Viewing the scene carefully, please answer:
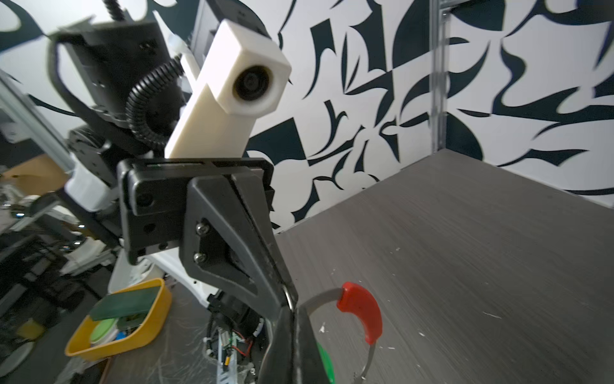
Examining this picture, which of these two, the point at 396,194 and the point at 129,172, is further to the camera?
the point at 396,194

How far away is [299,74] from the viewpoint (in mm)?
584

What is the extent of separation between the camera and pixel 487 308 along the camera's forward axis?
0.37 metres

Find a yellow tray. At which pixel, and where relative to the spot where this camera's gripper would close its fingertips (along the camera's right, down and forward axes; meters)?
(116,325), offset (-0.477, 0.284, 0.488)

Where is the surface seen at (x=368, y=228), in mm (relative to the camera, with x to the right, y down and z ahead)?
(210, 88, 595)

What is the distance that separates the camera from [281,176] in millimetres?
705

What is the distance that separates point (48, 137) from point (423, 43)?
3.270ft

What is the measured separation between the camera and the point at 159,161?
128mm

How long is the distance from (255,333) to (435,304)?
36.0 centimetres

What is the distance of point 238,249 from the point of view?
0.367 ft

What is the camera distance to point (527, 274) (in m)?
0.39

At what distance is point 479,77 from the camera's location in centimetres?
58.2

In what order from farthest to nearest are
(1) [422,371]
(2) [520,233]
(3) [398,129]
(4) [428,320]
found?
(3) [398,129]
(2) [520,233]
(4) [428,320]
(1) [422,371]

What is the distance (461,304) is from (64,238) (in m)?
1.43

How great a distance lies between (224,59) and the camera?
0.304 ft

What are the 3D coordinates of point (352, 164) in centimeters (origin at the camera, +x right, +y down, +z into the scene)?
(20.9, -9.6, 75.6)

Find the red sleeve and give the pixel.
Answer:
[362, 312]

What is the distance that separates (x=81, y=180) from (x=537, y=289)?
68.4cm

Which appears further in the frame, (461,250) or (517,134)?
(517,134)
